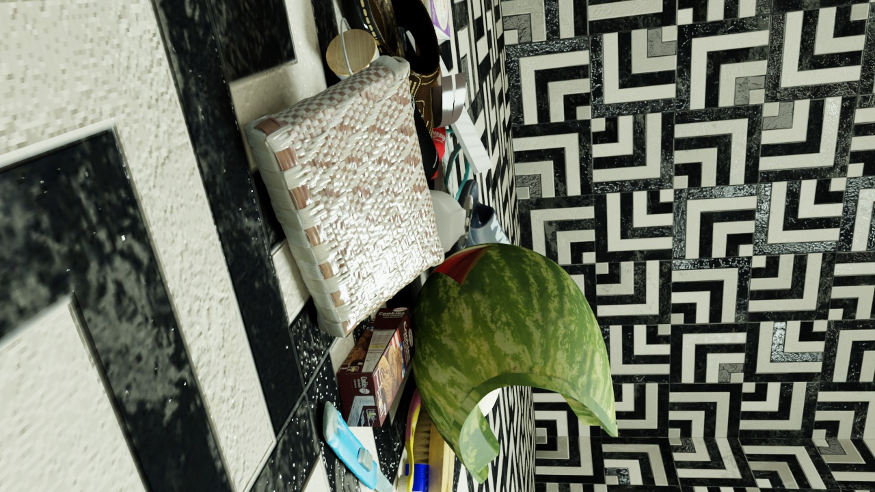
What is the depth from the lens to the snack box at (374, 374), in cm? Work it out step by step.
Edges: (399, 307), (350, 426)
Physical size across the view ≈ 12.2 cm
Size in the image = sqrt((399 - 350)^2 + (426 - 307)^2) = 129 px
Focal length ≈ 630 px
Depth = focal length * physical size / size in the image = 630 * 12.2 / 129 = 59.6 cm
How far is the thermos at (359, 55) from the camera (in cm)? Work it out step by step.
Edges: (332, 41), (437, 163)
Physical size across the view ≈ 15.3 cm
Size in the image = sqrt((437 - 332)^2 + (163 - 41)^2) = 161 px
Depth = focal length * physical size / size in the image = 630 * 15.3 / 161 = 59.9 cm
